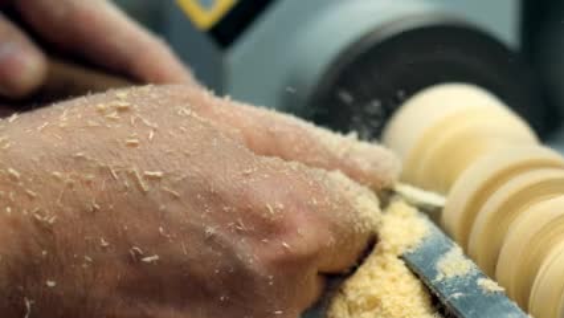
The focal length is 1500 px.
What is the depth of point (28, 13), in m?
0.79
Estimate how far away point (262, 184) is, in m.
0.60
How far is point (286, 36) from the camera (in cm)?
75.3
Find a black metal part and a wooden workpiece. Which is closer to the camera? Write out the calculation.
Black metal part: at (413, 72), depth ~ 73.8 cm
Wooden workpiece: at (522, 208), depth ~ 59.8 cm
Comparison: 59.8 < 73.8
Answer: wooden workpiece
